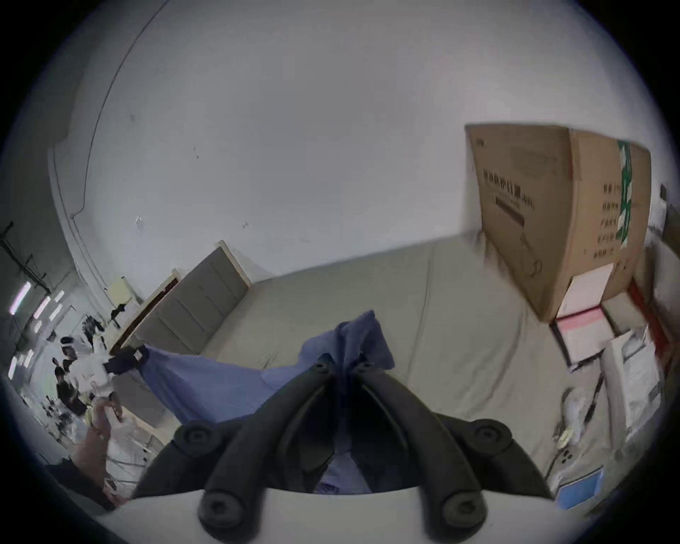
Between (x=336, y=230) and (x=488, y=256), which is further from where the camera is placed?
(x=336, y=230)

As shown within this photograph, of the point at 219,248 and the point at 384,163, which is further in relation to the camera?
the point at 219,248

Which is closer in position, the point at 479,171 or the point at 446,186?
the point at 479,171

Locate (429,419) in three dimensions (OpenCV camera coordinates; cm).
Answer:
(3.0, 5.0, 5.2)

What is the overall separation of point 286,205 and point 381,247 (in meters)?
0.551

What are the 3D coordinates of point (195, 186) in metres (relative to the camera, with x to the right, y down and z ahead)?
(-0.949, -0.563, 1.027)

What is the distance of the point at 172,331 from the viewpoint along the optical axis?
777 millimetres

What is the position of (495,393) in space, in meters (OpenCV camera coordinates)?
(0.359, 0.280, 0.315)

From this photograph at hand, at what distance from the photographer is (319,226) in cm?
104.4

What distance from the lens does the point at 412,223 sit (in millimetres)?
925

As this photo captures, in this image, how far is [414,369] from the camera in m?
0.468

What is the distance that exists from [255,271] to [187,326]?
0.605 meters

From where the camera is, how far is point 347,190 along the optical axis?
899 mm

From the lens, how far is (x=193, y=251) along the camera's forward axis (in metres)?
1.383

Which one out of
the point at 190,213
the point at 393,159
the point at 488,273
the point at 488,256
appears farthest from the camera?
the point at 190,213

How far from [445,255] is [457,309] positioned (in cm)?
32.4

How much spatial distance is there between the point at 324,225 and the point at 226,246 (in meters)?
0.746

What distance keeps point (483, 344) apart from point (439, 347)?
4.96 inches

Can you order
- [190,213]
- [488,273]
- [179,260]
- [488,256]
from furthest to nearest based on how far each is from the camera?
[179,260] → [190,213] → [488,256] → [488,273]

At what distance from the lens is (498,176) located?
0.506 metres

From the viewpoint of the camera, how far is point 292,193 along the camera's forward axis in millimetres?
962

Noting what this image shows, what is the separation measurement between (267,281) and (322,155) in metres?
0.887

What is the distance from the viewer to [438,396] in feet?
1.254
